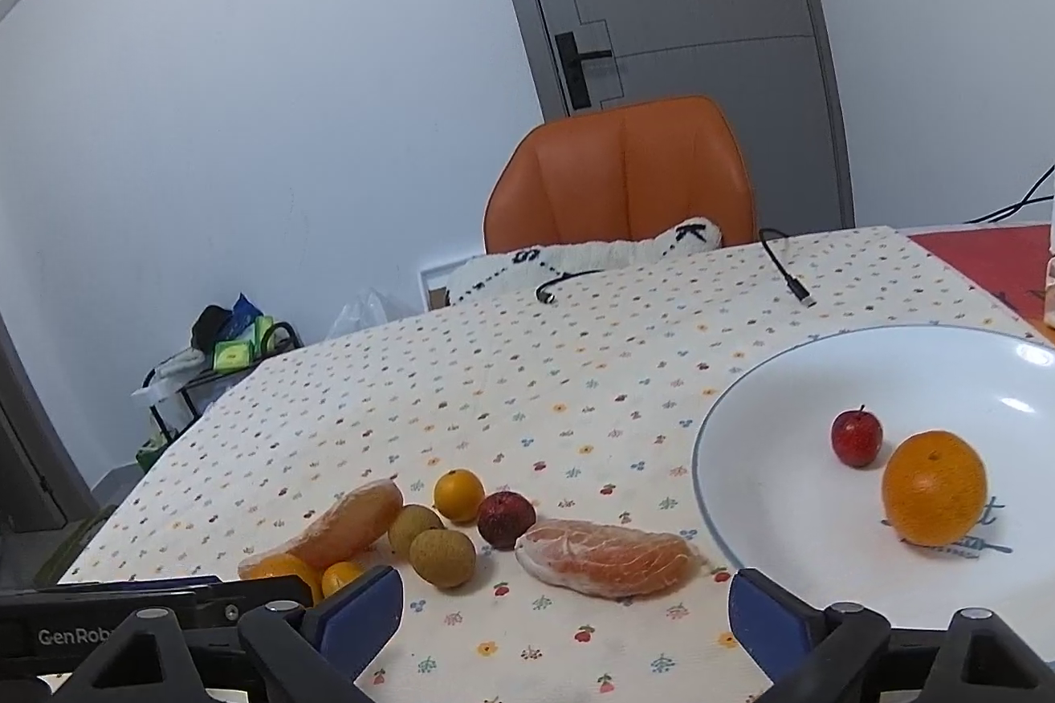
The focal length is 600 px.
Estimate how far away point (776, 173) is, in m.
1.608
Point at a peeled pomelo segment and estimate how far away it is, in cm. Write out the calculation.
Position in the image: (605, 555)
Edges: (601, 598), (610, 524)
Size in pixels = sqrt((610 - 601)^2 + (598 - 524)^2) = 75 px
Real size: about 2.9 cm
Depth = focal length * real size / size in pixels = 600 * 2.9 / 75 = 23.2 cm
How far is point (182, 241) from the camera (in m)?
1.732
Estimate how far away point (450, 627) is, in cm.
22.8
